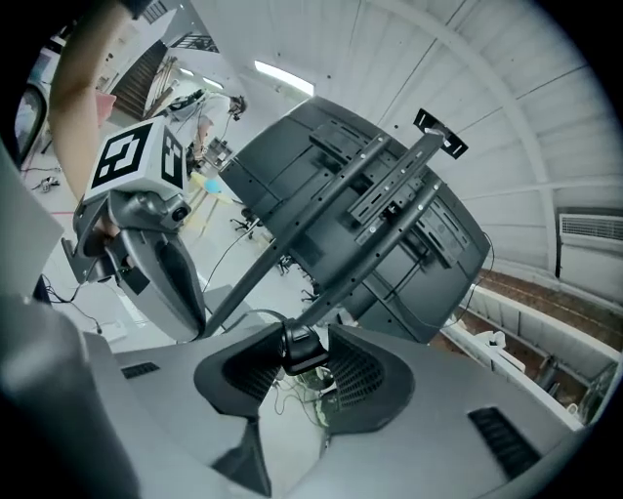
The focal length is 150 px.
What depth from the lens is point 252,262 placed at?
2.535m

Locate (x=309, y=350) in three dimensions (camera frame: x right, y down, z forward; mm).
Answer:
(-1, 68, 89)

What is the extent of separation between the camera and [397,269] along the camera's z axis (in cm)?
47.7

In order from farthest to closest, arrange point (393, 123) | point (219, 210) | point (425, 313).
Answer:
point (219, 210), point (393, 123), point (425, 313)

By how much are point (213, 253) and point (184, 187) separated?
2.093 meters

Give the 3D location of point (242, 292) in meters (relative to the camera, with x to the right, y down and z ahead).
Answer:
(-0.215, 0.135, 0.432)

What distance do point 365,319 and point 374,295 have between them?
0.087m

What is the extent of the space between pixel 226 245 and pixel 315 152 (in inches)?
88.80

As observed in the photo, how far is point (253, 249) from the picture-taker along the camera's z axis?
300.9cm

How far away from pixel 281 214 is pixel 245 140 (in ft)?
14.015

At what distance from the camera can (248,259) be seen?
8.211 ft

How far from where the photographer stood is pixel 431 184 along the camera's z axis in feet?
1.173

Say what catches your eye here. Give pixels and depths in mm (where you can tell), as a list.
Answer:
- cable (265,311)
- screen (390,216): 449 mm

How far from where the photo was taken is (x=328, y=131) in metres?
0.461

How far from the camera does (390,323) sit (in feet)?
1.443

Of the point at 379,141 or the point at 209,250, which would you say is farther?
the point at 209,250

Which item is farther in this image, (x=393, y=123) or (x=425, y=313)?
(x=393, y=123)

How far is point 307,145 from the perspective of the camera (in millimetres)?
563
